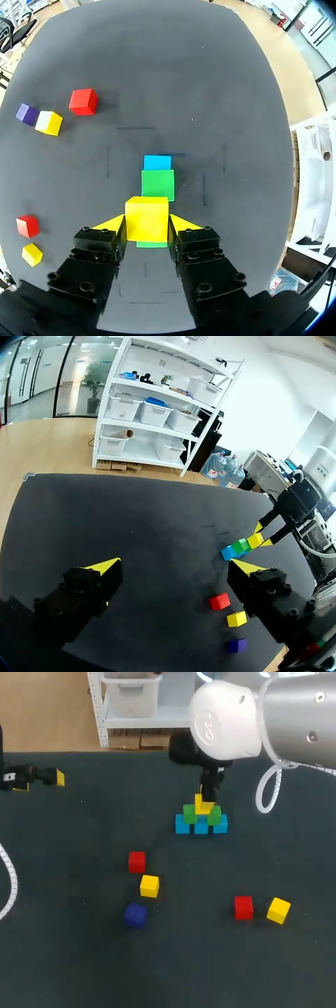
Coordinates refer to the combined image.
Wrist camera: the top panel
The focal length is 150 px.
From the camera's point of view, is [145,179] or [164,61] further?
[164,61]

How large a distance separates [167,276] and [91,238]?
0.612ft

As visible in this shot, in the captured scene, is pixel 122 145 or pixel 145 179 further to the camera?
pixel 122 145

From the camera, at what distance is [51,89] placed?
7.04 inches

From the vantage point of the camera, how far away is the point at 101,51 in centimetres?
19.1

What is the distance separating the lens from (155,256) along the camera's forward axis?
18.9 centimetres

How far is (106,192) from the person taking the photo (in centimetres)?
18.5

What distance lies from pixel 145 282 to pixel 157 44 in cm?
41.5

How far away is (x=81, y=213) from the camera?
179 millimetres

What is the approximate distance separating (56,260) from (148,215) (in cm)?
23.3

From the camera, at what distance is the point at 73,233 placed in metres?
0.176

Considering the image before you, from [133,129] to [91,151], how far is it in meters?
0.066

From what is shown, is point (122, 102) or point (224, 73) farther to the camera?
point (224, 73)

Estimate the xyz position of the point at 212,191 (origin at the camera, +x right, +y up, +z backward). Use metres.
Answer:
(0.063, -0.033, -0.202)

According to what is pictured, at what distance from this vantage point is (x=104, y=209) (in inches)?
7.23

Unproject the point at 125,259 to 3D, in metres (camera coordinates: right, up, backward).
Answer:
(-0.059, -0.137, -0.184)

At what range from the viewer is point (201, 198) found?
199 millimetres
